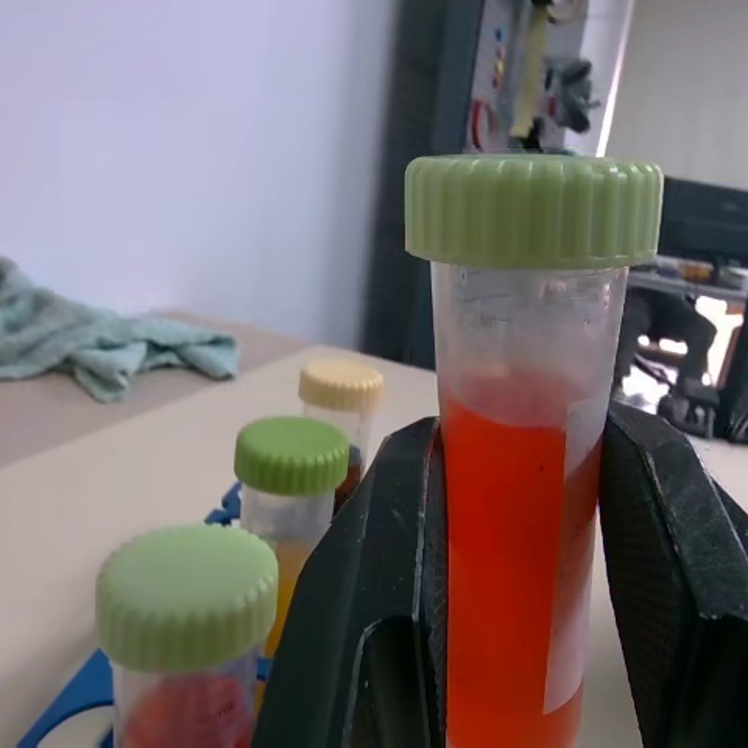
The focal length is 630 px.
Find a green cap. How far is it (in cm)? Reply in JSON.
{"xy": [479, 211], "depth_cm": 7.2}
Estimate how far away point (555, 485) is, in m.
0.084
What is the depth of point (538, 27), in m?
1.232
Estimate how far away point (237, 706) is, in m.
0.135
